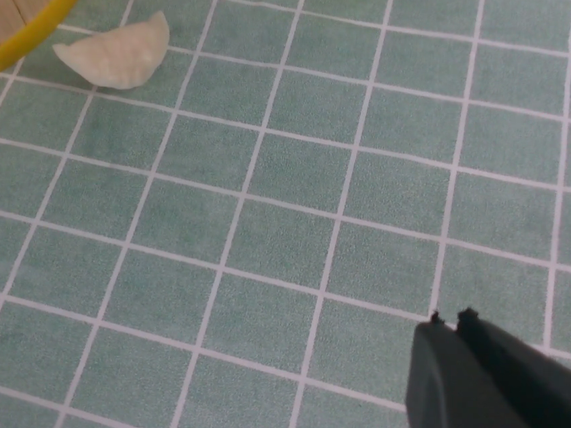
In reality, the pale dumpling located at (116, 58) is 32 millimeters wide.
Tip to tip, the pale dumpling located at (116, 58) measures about 52 millimeters.
